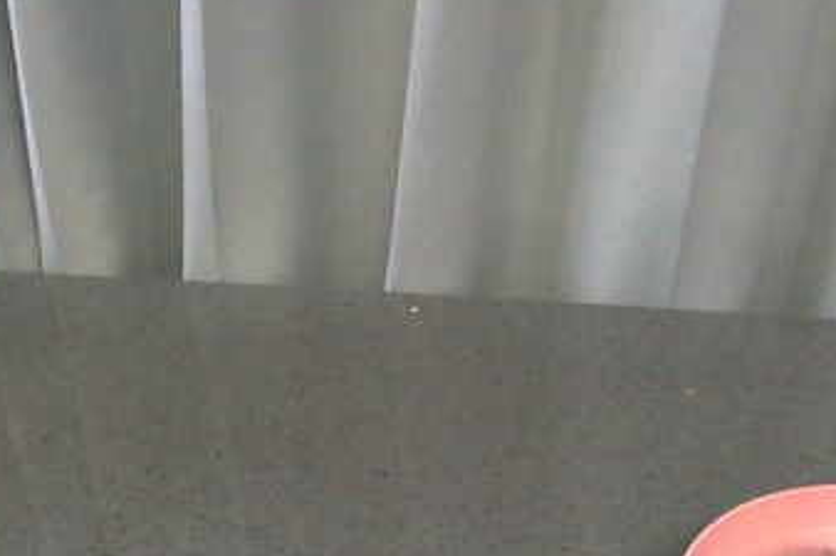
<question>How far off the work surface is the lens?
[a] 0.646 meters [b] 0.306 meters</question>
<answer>[b]</answer>
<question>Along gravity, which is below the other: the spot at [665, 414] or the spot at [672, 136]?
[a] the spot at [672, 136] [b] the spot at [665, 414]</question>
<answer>[b]</answer>
